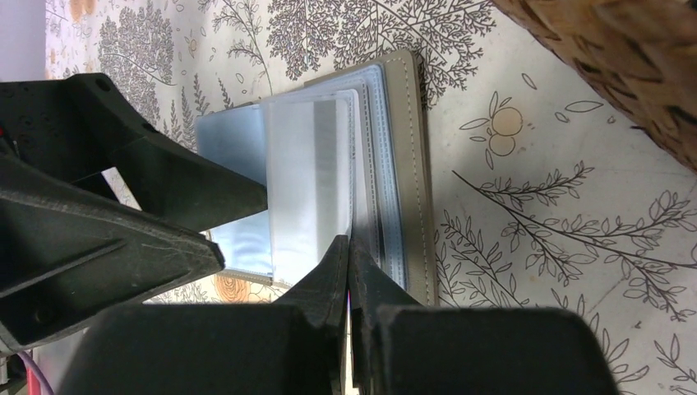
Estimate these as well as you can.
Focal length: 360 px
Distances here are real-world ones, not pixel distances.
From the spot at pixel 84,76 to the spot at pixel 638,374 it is 262 millimetres.
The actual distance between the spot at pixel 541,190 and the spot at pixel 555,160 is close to 10 millimetres.
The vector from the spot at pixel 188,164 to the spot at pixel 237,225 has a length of 47 millimetres.
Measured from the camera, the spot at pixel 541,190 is 115 millimetres away.
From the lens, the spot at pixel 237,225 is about 213 millimetres away.
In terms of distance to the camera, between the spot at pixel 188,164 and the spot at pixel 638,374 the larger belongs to the spot at pixel 188,164.
